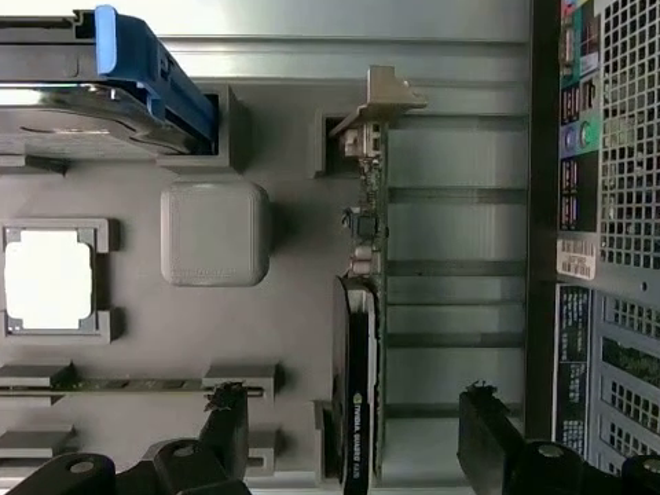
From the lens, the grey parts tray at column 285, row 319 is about 11.5 in away.
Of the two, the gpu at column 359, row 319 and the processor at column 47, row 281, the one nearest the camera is the gpu.
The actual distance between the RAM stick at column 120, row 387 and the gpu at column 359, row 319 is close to 5.4 in.
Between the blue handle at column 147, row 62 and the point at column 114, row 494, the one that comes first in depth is the point at column 114, row 494.
